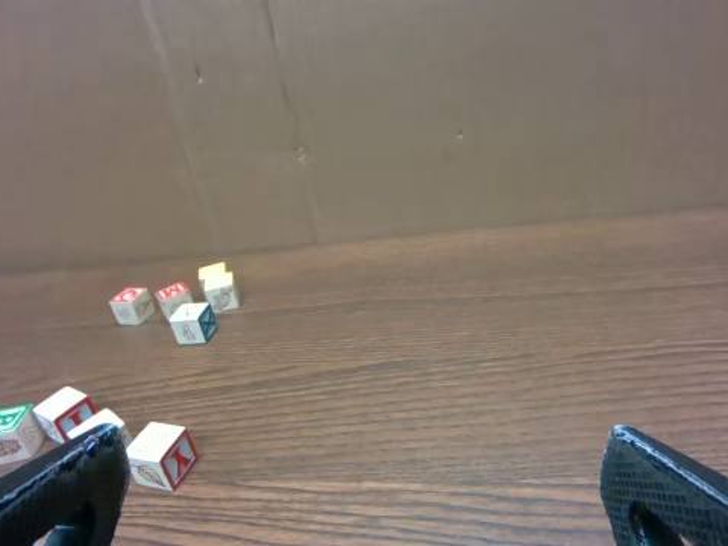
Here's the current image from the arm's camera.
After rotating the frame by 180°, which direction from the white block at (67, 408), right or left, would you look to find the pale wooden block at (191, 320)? left
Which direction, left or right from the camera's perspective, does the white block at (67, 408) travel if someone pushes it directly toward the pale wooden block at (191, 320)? right
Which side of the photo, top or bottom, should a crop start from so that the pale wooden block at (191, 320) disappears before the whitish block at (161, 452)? top
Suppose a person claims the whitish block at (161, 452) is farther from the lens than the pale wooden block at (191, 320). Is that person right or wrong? wrong
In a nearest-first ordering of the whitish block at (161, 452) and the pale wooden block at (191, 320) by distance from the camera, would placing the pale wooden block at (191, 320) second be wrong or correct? correct
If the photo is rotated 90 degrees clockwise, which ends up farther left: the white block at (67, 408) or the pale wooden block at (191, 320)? the white block
